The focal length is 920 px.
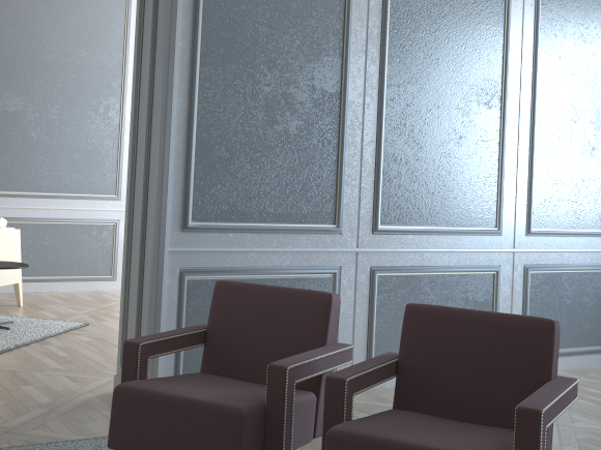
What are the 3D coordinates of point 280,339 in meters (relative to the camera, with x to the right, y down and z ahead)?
(-0.07, 0.37, 2.99)

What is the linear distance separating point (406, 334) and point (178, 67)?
166 cm

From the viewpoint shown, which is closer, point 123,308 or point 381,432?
point 381,432

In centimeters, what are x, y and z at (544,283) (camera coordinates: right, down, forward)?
(133, 32, 508)

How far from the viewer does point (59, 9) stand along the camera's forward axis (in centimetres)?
717

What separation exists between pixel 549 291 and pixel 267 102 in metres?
2.04

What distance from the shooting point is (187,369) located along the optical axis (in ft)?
12.9

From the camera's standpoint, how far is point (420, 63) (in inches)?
178

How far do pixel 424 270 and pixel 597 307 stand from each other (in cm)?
132

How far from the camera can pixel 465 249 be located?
4744 millimetres

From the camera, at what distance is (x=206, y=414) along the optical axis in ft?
8.38

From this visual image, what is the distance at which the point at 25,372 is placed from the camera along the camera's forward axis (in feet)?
14.5

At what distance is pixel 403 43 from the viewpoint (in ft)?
14.6

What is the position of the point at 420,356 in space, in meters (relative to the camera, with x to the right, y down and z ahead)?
(0.35, 0.38, 2.75)

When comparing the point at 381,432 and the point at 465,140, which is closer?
the point at 381,432

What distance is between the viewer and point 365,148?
437 cm

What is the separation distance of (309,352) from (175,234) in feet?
4.11

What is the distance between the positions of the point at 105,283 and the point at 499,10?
416 centimetres

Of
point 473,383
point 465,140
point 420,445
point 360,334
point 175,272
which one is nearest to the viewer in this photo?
point 420,445

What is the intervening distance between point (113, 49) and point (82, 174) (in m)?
1.06

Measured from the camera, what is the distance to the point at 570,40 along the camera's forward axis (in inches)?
200

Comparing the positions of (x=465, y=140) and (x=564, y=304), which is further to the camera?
(x=564, y=304)

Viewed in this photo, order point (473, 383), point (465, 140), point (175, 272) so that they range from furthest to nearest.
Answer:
1. point (465, 140)
2. point (175, 272)
3. point (473, 383)
